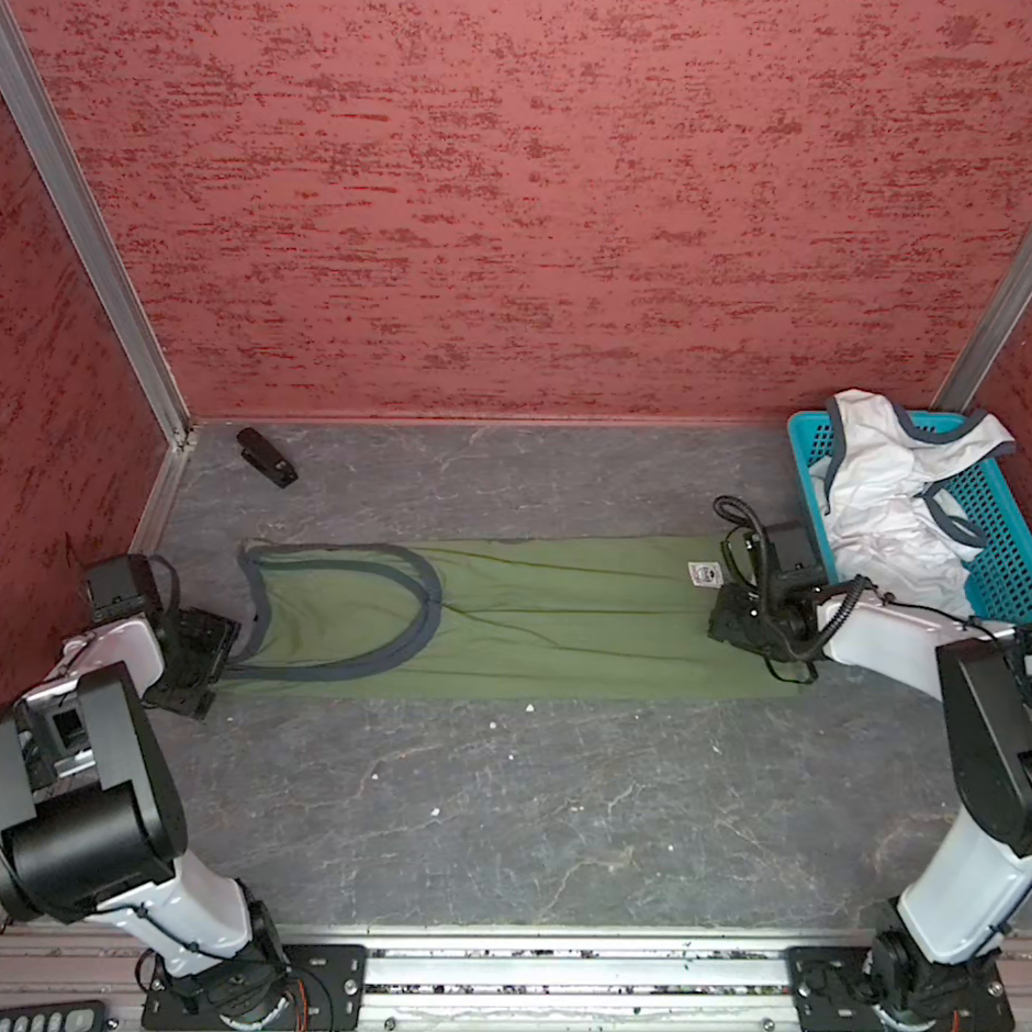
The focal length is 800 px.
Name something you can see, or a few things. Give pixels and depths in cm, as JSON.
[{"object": "small black stapler", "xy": [254, 446], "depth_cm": 117.1}]
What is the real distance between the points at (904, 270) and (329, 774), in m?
0.967
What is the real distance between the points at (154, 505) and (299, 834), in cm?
58.6
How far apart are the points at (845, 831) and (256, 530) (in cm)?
82.6
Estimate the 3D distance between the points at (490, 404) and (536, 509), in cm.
21.3
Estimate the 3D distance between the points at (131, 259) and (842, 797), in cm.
110.0
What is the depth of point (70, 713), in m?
0.504
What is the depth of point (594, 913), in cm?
80.4
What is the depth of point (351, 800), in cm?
87.0
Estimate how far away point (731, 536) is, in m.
0.835
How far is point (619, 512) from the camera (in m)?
1.137
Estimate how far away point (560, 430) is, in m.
1.238
